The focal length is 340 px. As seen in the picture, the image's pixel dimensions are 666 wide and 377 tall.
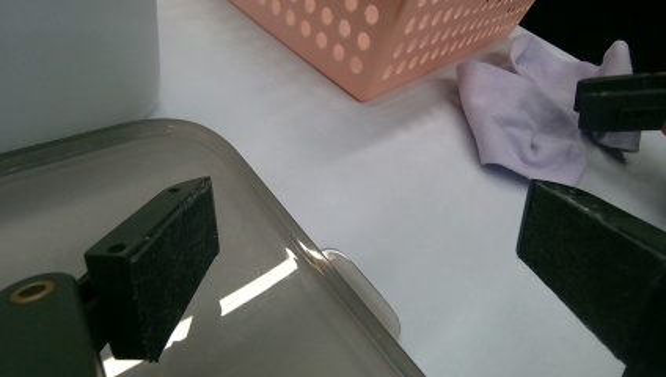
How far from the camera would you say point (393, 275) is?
0.492ft

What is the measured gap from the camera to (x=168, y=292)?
7.0 cm

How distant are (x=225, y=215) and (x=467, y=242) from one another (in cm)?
11.8

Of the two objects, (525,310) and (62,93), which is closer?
(62,93)

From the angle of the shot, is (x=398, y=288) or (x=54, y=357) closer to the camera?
(x=54, y=357)

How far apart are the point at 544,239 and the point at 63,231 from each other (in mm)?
153

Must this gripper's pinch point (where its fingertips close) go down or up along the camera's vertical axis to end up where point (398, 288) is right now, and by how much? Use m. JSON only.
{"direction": "down", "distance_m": 0.035}

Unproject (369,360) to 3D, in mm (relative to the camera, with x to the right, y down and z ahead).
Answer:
(13, 61, 121)

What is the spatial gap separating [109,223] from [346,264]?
9.4 cm

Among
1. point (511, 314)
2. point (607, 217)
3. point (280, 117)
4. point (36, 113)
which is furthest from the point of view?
point (280, 117)

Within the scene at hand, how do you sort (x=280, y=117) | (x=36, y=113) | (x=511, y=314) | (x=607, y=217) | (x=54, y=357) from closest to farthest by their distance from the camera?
(x=54, y=357) < (x=607, y=217) < (x=36, y=113) < (x=511, y=314) < (x=280, y=117)

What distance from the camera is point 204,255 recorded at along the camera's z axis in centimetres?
8.6

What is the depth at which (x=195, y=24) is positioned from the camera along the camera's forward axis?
235mm

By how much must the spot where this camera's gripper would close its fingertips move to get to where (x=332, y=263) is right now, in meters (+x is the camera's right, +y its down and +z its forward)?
(-0.010, 0.024, 0.032)

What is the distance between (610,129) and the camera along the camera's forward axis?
0.218 meters

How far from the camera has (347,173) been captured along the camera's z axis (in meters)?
0.181

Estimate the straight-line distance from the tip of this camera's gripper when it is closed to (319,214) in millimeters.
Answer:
49

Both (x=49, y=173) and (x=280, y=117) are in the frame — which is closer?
(x=49, y=173)

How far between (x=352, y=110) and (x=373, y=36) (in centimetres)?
4.5

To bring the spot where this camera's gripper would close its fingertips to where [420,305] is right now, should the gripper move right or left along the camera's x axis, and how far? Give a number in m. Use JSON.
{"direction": "right", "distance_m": 0.027}

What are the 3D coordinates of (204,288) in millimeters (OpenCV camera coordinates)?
(-46, 36, 123)

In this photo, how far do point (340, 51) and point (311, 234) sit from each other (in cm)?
12.3

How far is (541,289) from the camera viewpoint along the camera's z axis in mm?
166

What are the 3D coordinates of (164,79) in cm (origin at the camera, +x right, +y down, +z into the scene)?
(-9.5, -6.2, 19.2)

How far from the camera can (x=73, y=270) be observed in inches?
4.51

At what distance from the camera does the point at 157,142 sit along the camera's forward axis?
15.7cm

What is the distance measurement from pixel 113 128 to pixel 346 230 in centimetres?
11.5
